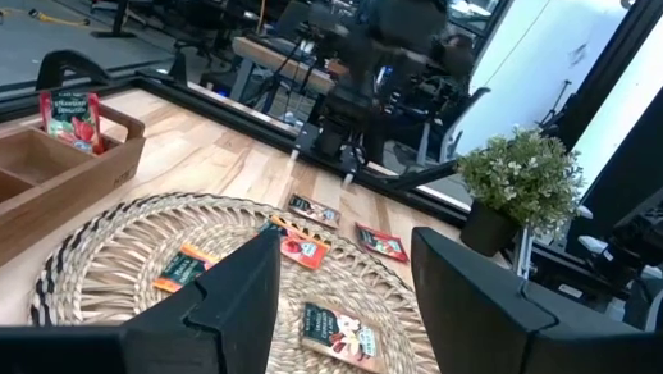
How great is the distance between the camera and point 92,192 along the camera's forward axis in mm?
369

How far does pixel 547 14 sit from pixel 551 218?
3132mm

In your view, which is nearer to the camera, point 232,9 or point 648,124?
point 648,124

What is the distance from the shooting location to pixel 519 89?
325.4 cm

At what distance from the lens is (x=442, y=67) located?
1.476ft

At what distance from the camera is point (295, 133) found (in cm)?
78.8

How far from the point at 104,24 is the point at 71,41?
63.5cm

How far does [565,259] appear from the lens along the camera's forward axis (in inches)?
31.48

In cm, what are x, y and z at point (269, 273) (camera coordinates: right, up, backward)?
(-1.4, -1.9, -9.0)

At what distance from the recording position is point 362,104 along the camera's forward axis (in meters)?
0.686

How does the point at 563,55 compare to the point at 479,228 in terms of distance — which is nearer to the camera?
the point at 479,228

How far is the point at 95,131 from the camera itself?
416 millimetres

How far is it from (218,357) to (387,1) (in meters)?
0.437

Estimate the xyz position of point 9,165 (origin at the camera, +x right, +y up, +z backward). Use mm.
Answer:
(-279, 18, -343)

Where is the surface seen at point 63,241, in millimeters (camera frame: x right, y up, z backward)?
(-210, -43, -313)

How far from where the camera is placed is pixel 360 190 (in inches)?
28.88

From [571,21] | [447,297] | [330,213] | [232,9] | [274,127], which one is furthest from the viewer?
[232,9]

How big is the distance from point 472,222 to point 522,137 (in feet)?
0.528

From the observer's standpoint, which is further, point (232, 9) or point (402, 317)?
point (232, 9)

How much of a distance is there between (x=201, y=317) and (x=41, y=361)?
0.028 metres

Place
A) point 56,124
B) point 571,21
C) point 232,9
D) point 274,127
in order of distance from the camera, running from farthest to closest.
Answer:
point 232,9 → point 571,21 → point 274,127 → point 56,124

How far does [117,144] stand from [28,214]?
0.558 feet

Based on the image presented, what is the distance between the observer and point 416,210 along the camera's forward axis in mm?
757
